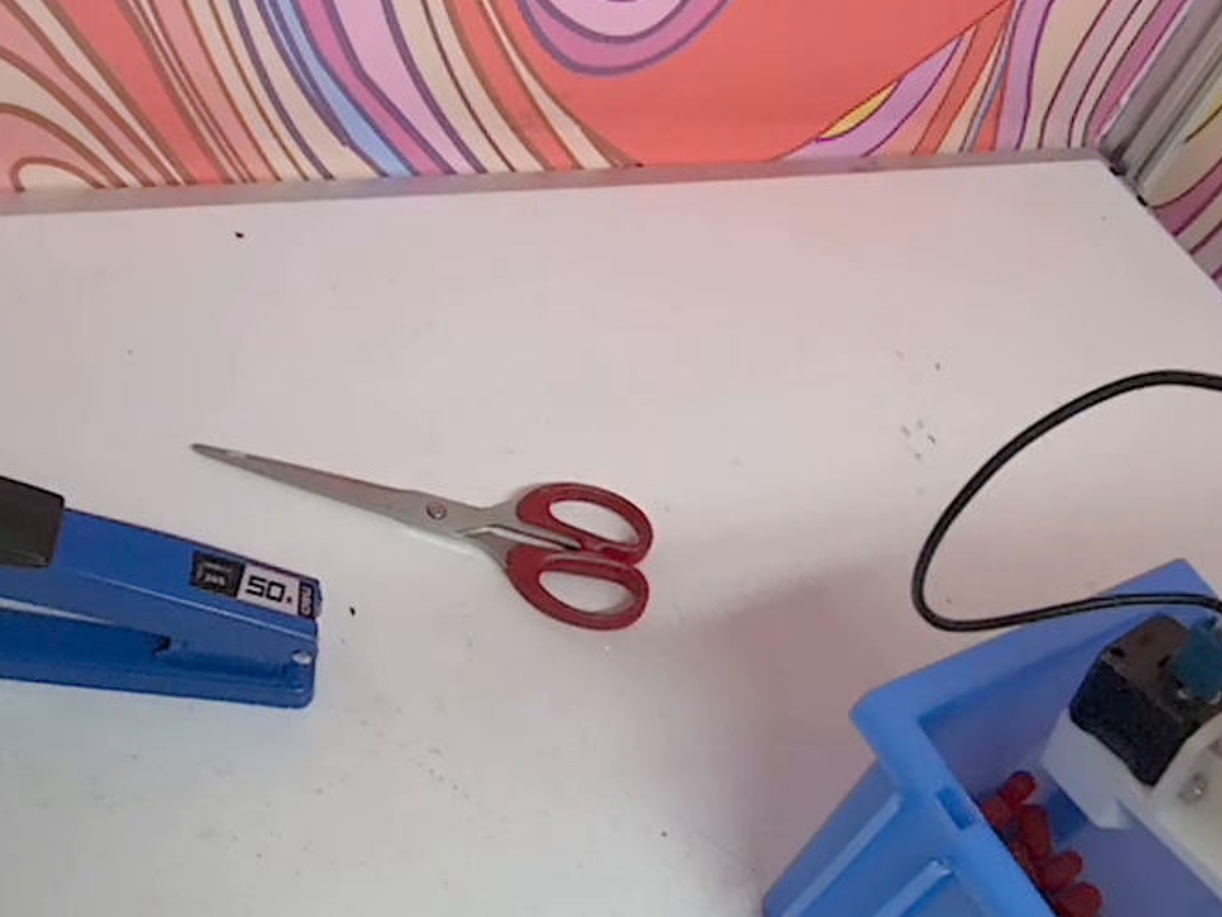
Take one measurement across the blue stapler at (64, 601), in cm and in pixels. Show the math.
Actual size ≈ 5.3 cm
Edge pixels: (56, 682), (74, 511)
Apparent size = sqrt((74 - 56)^2 + (682 - 511)^2) = 172 px
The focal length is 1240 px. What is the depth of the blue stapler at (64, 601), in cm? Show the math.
Distance = focal length * actual size / apparent size = 1240 * 5.3 / 172 = 38.2 cm
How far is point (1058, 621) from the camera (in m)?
0.388
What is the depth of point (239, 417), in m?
0.485
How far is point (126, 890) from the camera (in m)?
0.366
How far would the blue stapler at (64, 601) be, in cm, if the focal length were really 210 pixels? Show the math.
Distance = focal length * actual size / apparent size = 210 * 5.3 / 172 = 6.5 cm
